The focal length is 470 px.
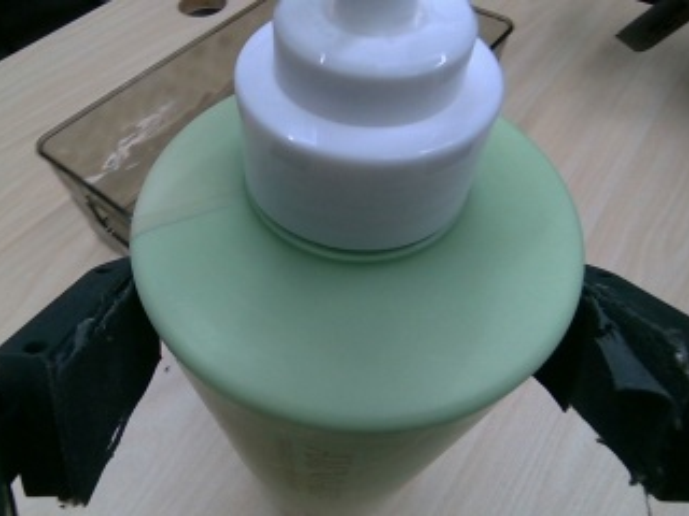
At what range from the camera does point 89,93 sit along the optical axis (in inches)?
14.73

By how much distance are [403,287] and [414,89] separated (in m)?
0.029

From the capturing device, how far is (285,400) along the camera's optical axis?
2.52 inches

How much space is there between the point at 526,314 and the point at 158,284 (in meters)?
0.057

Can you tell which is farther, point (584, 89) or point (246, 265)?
point (584, 89)

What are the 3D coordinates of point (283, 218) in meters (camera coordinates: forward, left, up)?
(0.070, 0.009, 0.006)

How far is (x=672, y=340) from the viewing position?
2.78 inches

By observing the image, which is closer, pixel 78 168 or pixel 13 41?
pixel 78 168

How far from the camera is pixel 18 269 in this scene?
280mm

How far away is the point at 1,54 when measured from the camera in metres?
1.348

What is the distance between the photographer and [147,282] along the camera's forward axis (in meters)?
0.072

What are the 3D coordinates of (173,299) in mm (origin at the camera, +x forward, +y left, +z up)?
(70, 26, -6)

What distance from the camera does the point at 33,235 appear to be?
29.5 centimetres

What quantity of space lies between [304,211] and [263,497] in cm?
19.6

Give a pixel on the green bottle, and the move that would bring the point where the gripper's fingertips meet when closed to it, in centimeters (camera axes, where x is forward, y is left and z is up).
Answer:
(356, 323), offset (-4.5, -0.2, -0.2)

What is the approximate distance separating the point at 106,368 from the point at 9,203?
314mm

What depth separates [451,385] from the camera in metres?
0.066

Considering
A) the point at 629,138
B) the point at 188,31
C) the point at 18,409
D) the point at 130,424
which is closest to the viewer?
the point at 18,409
